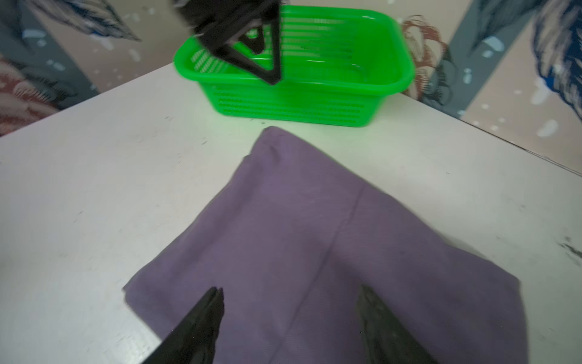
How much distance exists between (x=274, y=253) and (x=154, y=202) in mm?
196

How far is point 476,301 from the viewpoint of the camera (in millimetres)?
193

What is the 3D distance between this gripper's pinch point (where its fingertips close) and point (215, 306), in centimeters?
3.1

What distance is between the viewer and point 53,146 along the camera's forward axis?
0.358m

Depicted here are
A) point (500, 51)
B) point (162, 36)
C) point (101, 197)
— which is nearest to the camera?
point (101, 197)

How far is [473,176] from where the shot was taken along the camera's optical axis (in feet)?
1.033

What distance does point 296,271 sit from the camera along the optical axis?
0.719 feet

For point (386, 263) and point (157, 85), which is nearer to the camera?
point (386, 263)

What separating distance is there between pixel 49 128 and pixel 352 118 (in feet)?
1.824

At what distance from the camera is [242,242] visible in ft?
0.751

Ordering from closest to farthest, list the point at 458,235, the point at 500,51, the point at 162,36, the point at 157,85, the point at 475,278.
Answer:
the point at 475,278, the point at 458,235, the point at 500,51, the point at 157,85, the point at 162,36

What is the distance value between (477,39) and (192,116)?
20.36 inches

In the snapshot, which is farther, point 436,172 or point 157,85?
point 157,85

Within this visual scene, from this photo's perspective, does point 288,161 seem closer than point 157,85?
Yes

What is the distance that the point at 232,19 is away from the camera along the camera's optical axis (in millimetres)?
141

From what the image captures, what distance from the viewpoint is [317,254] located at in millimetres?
228

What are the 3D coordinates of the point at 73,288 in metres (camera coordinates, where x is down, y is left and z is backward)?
(0.118, 0.251, -0.236)

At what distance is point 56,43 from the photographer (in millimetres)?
408

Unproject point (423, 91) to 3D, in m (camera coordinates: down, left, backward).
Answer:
(-0.175, -0.283, -0.436)

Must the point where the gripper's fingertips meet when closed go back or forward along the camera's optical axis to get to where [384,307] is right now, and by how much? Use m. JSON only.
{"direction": "back", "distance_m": 0.017}

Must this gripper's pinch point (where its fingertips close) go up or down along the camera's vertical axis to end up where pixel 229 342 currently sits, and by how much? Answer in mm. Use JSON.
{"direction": "down", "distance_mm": 82}

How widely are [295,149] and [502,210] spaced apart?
0.978ft

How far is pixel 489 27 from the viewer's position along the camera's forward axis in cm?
32.8

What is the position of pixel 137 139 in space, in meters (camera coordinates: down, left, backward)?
(-0.066, 0.273, -0.364)

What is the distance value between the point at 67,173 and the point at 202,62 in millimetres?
276

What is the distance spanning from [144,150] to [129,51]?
1.039ft

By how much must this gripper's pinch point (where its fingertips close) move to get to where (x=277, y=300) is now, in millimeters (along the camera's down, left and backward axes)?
(61, 11, -107)
